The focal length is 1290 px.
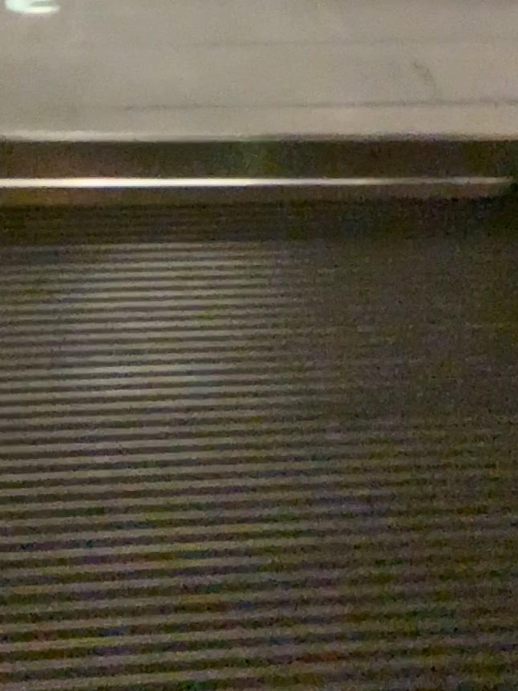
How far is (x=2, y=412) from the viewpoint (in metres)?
2.09

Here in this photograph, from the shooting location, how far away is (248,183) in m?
2.70

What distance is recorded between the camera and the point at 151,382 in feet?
7.15

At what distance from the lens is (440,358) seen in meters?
2.29

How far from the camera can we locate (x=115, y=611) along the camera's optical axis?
1784 millimetres

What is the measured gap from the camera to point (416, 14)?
3522 mm

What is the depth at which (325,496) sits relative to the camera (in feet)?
6.54

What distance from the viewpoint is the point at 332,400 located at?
2175 mm

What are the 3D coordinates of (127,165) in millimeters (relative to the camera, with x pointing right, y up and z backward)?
(-278, 380, -2701)

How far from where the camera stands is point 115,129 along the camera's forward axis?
9.28 ft

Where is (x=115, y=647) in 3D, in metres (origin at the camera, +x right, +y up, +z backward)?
(-0.19, -0.39, -1.73)
